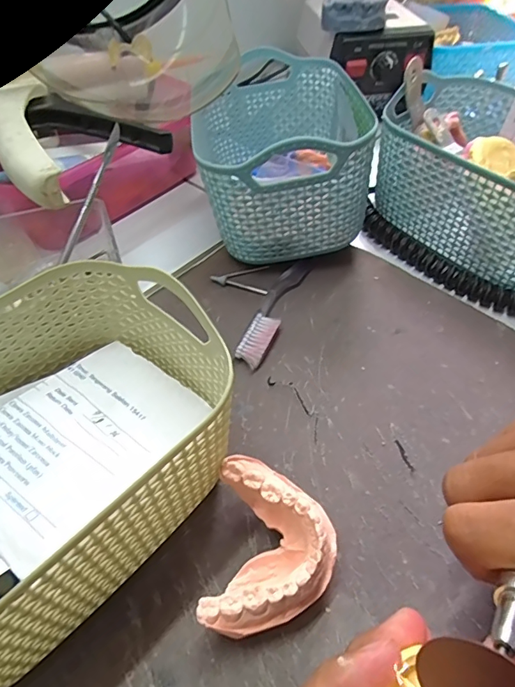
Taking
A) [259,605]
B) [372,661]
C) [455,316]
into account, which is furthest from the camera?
[455,316]

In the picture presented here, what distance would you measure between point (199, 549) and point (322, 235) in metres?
0.21

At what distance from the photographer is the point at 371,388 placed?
0.28 meters

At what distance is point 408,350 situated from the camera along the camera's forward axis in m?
0.29

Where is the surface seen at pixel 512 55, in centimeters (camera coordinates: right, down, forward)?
(26.6, -29.9, 47.9)

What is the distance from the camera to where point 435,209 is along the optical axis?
32.3 centimetres

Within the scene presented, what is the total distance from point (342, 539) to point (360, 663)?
94mm

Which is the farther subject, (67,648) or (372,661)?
(67,648)

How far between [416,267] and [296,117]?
0.583 ft

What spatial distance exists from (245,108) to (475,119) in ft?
0.63

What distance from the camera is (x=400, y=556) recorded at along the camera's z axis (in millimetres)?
217

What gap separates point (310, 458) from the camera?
0.25m

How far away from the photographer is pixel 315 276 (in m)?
0.34

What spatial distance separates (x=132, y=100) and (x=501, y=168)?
0.31 m

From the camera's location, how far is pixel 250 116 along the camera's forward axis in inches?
15.87

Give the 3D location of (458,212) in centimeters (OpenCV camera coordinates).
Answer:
(13.5, -8.8, 31.0)

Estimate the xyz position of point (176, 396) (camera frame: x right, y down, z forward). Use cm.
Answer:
(-4.1, 2.7, 23.5)

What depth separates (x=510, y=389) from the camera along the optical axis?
0.28 metres

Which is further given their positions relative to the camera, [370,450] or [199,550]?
[370,450]

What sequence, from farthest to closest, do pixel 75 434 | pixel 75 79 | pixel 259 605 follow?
pixel 75 79
pixel 75 434
pixel 259 605

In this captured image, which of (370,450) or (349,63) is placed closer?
(370,450)

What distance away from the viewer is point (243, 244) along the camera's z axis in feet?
1.04
